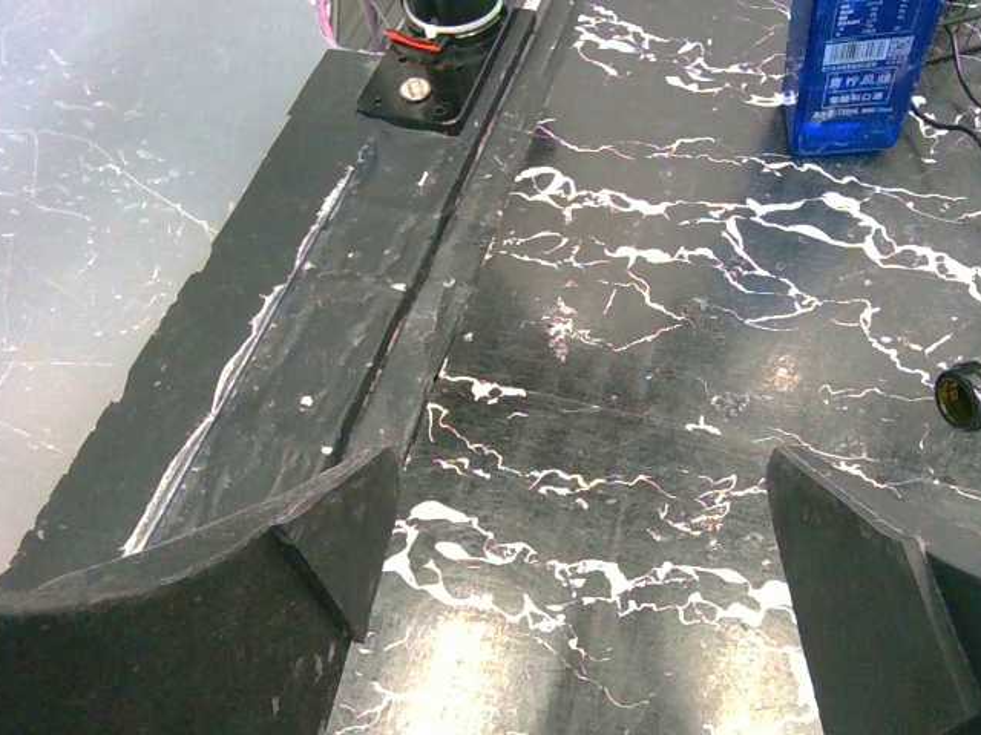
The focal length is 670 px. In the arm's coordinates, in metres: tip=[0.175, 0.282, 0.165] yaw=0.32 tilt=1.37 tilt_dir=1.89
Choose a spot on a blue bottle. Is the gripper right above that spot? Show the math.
Blue bottle: pixel (859, 39)
Where the gripper would land: (587, 588)
Gap right in the picture: about 0.137 m
Gap up in the picture: about 0.242 m
Picture right, in the arm's axes = (cos(yaw), sin(yaw)) = (cos(0.32), sin(0.32)) = (0.949, 0.315)
Picture up, in the arm's axes = (-sin(yaw), cos(yaw)) = (-0.315, 0.949)
Move = gap right * picture right + gap up * picture up = 0.137 * (0.949, 0.315) + 0.242 * (-0.315, 0.949) = (0.054, 0.273) m
Target = tip + move = (0.175, 0.282) + (0.054, 0.273) = (0.229, 0.555) m
Length of the move = sqrt(0.054^2 + 0.273^2) = 0.278 m
Lined up (within 0.02 m)? 0.278 >= 0.02, so no
